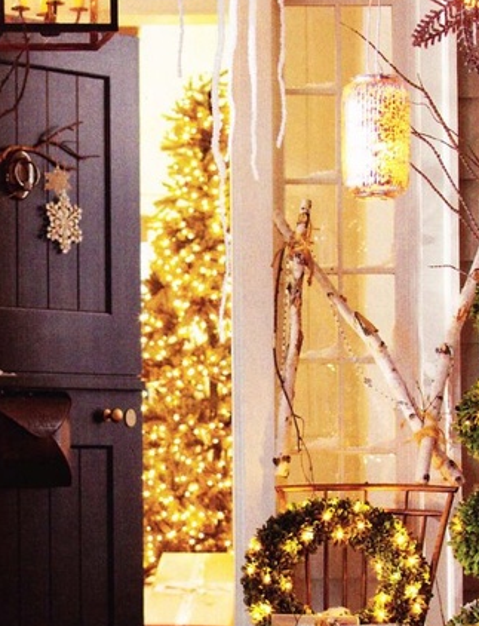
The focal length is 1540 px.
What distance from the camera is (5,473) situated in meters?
5.21

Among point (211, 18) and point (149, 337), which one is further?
point (149, 337)

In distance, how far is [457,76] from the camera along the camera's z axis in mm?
5118

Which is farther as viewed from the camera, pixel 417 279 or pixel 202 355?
pixel 202 355

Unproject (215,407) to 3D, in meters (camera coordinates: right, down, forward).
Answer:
(-0.13, 0.52, 8.55)

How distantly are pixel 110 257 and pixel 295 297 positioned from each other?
86 centimetres

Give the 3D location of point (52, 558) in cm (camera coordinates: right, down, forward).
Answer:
(-66, 86, 539)

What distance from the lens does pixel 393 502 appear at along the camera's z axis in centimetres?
511

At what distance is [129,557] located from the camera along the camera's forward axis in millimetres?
5600

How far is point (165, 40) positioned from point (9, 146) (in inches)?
145

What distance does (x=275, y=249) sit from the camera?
520 cm

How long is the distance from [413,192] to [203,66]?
3.99m

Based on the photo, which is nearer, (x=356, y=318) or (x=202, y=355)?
(x=356, y=318)

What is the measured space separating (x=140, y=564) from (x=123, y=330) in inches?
33.9

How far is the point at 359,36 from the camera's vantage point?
5.21 m

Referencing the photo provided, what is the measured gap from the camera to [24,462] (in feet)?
17.2

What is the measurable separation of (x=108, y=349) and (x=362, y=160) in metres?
2.10

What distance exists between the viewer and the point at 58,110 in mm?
5539

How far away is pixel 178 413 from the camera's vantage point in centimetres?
853

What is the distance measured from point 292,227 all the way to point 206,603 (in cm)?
287

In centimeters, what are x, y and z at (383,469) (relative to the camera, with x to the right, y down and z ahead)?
(48, 53, 520)
